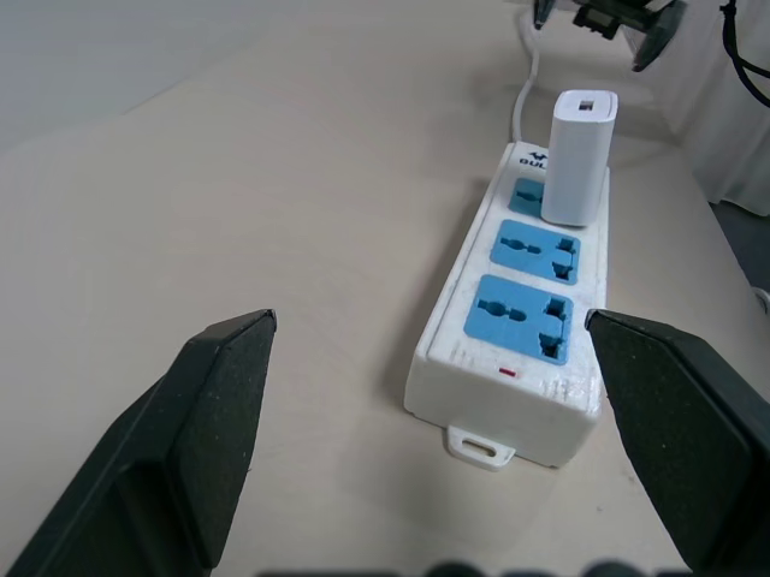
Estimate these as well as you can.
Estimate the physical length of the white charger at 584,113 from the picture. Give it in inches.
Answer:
2.2
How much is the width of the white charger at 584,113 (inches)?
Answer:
0.9
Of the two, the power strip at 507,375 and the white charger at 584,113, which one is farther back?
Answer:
white charger
